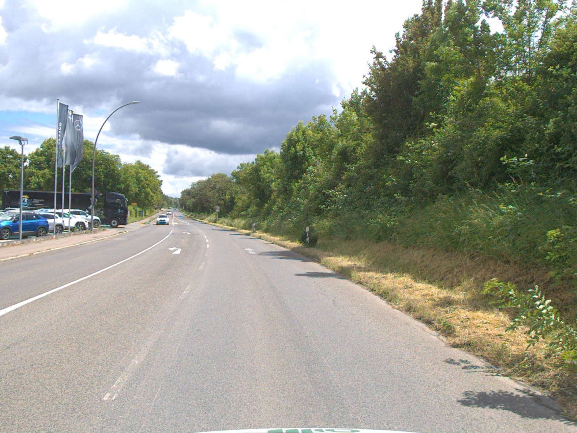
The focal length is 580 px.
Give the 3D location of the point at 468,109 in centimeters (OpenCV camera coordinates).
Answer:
(517, -292, 1671)

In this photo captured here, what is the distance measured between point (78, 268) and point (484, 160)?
11725 millimetres

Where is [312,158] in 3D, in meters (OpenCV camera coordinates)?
(2.11, -4.85, 51.03)

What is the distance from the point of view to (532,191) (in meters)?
10.7

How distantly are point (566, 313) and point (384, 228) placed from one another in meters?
13.6

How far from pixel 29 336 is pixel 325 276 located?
8.38 m

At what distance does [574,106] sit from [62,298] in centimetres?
996

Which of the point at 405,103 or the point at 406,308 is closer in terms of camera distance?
the point at 406,308

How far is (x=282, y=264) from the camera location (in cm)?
1851

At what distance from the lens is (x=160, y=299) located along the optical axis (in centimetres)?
1045

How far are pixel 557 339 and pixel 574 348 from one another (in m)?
0.64

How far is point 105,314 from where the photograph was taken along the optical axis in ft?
29.3

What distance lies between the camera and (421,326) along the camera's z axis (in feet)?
26.7

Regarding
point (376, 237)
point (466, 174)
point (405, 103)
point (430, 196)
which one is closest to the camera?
point (466, 174)

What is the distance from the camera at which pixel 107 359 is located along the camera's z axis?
19.9ft

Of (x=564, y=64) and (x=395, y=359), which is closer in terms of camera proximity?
(x=395, y=359)

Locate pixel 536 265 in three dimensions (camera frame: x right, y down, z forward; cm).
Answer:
(401, 76, 945)

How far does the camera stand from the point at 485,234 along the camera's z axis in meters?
11.2

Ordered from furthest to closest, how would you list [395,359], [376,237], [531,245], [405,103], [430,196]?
[405,103] > [376,237] > [430,196] > [531,245] > [395,359]

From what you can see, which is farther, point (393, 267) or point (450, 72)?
point (450, 72)

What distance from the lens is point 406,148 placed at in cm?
2154

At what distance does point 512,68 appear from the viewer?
50.5 feet

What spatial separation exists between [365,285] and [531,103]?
503 cm
